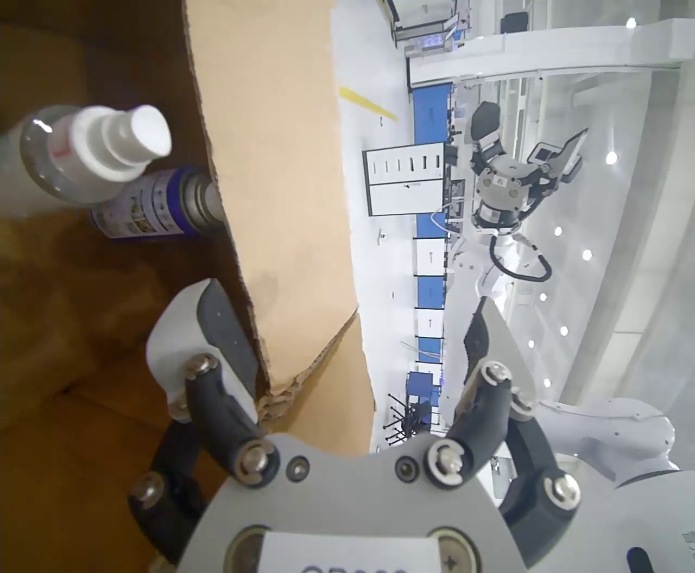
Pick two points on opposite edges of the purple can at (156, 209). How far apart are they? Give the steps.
Real size: about 3.7 cm
Endpoints: (151, 174), (161, 236)
Size in pixels = sqrt((161 - 151)^2 + (236 - 174)^2) = 63 px
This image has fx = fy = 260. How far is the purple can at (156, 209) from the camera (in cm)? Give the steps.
Distance from the camera = focal length * real size / size in pixels = 260 * 3.7 / 63 = 15.3 cm
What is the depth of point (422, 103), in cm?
453.6
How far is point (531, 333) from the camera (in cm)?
578.1
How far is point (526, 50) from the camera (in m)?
3.319
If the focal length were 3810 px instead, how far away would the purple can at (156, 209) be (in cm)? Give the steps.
Distance from the camera = focal length * real size / size in pixels = 3810 * 3.7 / 63 = 223.8 cm
